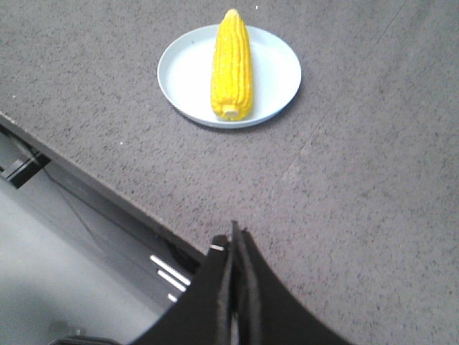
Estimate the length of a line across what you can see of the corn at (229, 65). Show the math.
True size: about 4.8 cm
Endpoints: (212, 65), (252, 65)
Apparent size = 252 - 212 = 40 px
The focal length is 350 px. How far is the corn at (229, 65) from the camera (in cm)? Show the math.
Distance = focal length * true size / apparent size = 350 * 4.8 / 40 = 42.0 cm
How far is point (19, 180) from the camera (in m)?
0.671
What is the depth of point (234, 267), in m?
0.091
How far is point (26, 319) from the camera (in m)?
1.098
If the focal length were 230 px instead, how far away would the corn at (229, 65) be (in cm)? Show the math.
Distance = focal length * true size / apparent size = 230 * 4.8 / 40 = 27.6 cm
